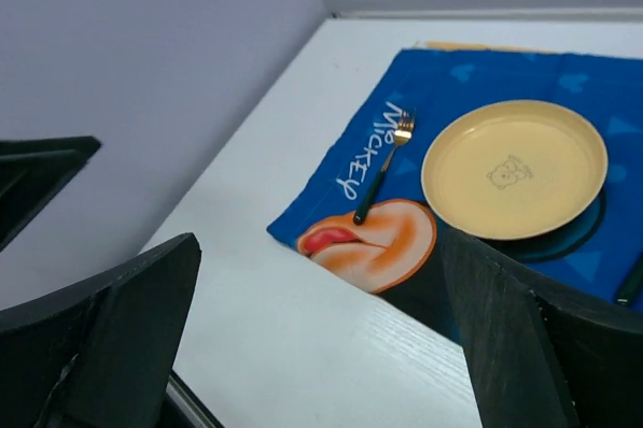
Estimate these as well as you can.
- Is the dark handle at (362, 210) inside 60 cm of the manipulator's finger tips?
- Yes.
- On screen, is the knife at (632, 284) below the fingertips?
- Yes.
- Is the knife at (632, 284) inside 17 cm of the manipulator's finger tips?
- No.
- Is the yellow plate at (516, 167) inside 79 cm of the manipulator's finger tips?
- Yes.
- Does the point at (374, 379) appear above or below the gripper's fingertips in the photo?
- Below.
